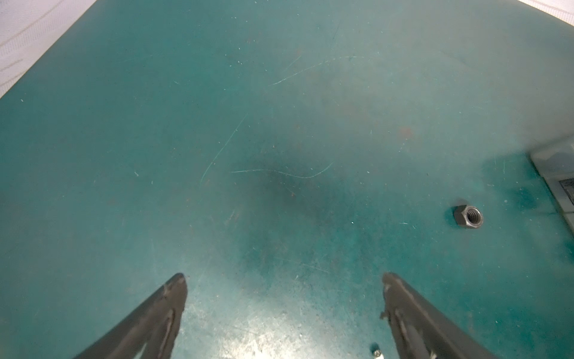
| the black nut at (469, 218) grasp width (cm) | 3 |
